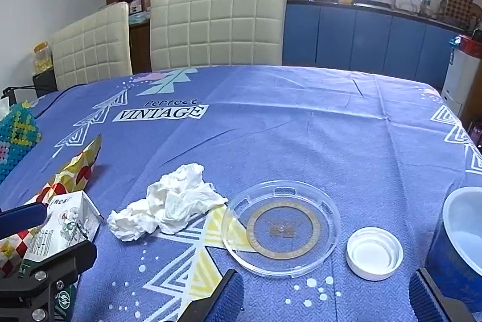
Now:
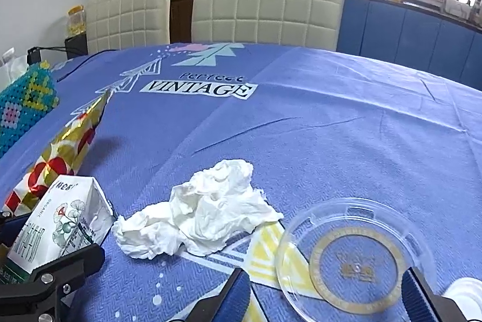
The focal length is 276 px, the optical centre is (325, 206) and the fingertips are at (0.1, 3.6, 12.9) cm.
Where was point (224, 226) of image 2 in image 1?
[184, 209]
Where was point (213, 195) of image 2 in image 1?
[176, 189]
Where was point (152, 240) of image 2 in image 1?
[137, 224]
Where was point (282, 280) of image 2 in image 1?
[227, 243]
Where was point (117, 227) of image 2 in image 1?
[111, 219]
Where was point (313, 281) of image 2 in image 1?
[249, 240]
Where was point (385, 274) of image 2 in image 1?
[303, 231]
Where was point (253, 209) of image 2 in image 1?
[205, 196]
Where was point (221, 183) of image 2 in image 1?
[181, 182]
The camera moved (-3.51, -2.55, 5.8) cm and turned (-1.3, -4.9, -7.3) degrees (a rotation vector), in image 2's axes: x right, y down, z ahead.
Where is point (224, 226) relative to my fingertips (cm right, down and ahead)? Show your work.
Match in image 1: (184, 209)
Lens distortion: noticeable, but triangulation still works here
Without the rotation = (184, 209) rotated by (1.3, 4.9, 7.3) degrees = (214, 187)
Parallax in y = 187 − 226 = -39 px
Pixels from centre = 187 − 206 = -19 px
Depth = (focal length × move down − pixels from centre × move ahead) ÷ parallax = (276 × (-2.55) − (-19) × 5.8) ÷ (-39) = (-703.8 − (-110.2)) ÷ (-39) = -593.6 ÷ (-39) = 15.2 cm
Right of the camera ≈ -5.9 cm
Down from the camera ≈ 1.1 cm
Offset = (right, down, depth) − fingertips = (-5.9, 1.1, 15.2) − (0.1, 3.6, 12.9) = (-6.0, -2.5, 2.3) cm
Is that point where the fingertips would close? no
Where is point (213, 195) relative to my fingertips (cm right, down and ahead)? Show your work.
Match in image 1: (176, 189)
Lens distortion: too large to triangulate
Depth by eye ≈ 14.8 cm
Right of the camera ≈ -6.4 cm
Down from the camera ≈ -0.7 cm
Offset = (right, down, depth) − fingertips = (-6.4, -0.7, 14.8) − (0.1, 3.6, 12.9) = (-6.5, -4.3, 1.9) cm
Is that point where the fingertips would close? no
